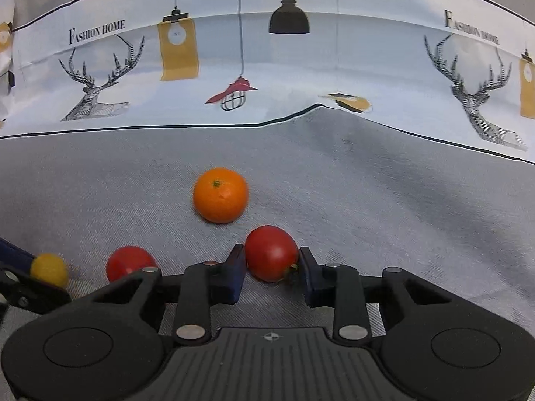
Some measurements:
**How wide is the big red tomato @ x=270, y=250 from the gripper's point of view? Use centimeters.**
about 2.6 cm

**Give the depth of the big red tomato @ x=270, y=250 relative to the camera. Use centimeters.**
about 12.8 cm

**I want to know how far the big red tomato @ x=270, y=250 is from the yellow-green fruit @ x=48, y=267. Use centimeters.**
about 12.3 cm

